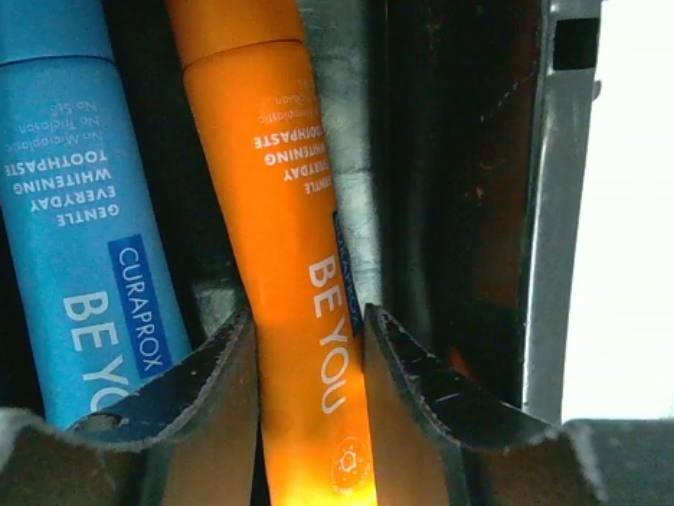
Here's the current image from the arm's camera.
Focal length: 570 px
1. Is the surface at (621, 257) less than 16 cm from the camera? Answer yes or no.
no
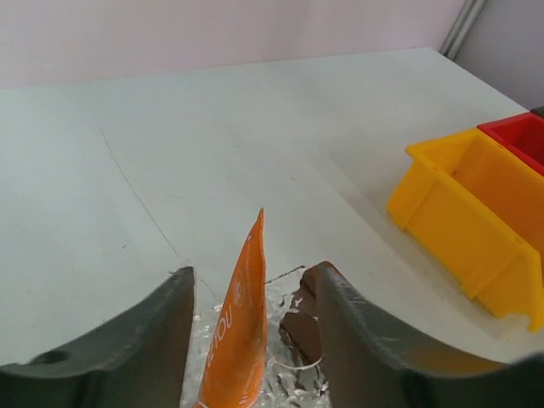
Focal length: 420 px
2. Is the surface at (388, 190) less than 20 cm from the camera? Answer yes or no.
no
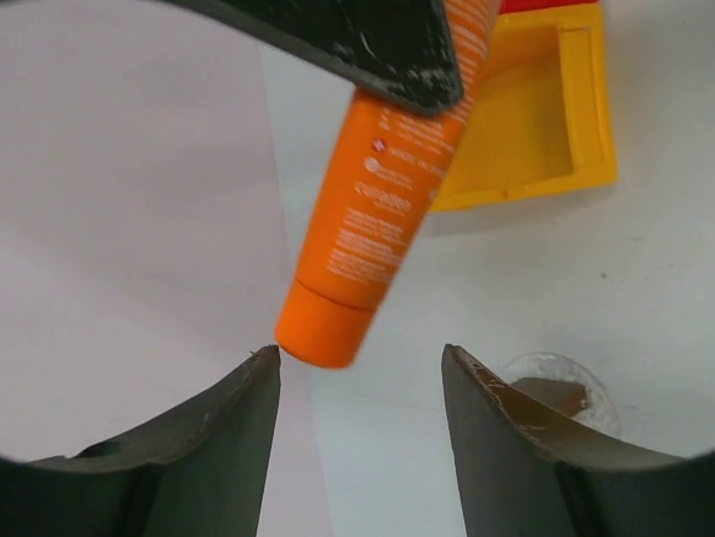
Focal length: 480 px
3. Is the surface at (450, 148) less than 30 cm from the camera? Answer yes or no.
yes
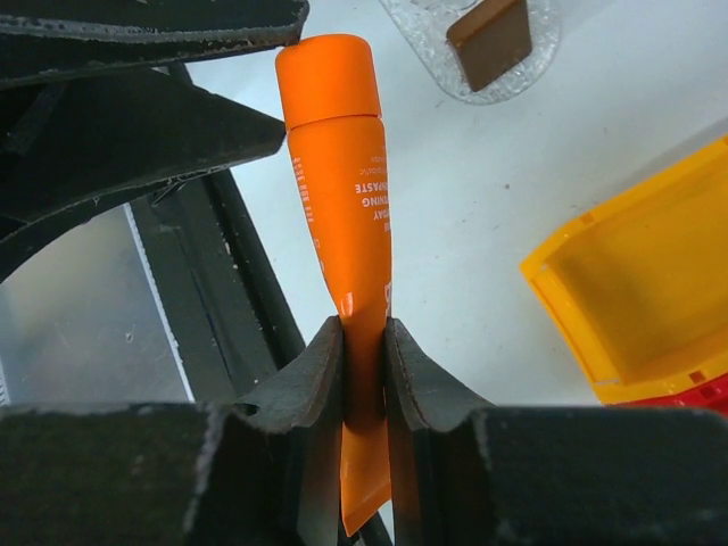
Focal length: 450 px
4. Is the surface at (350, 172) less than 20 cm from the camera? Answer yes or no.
yes
